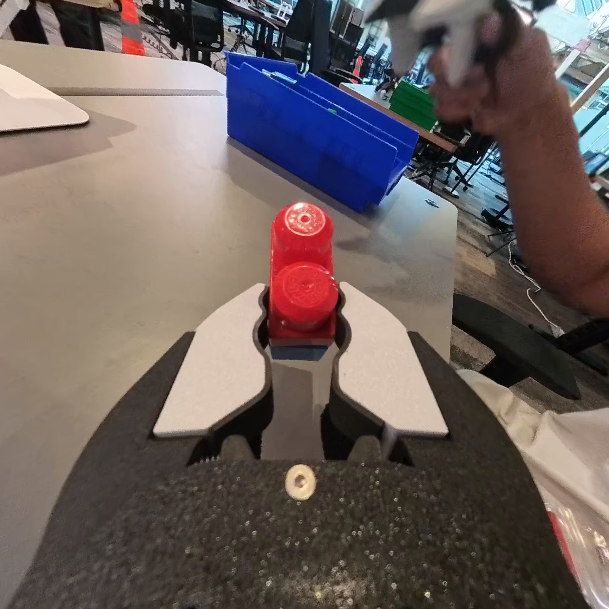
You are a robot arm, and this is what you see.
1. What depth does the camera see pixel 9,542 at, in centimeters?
Estimated at 10.4 cm.
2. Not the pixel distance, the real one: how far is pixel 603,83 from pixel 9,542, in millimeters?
About 6820 mm, straight-line.
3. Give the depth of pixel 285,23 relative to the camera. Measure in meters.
3.108 m from the camera.
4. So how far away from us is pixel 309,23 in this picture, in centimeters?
About 277.4 cm from the camera.
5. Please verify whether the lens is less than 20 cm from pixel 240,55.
no
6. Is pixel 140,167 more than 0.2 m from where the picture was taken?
yes
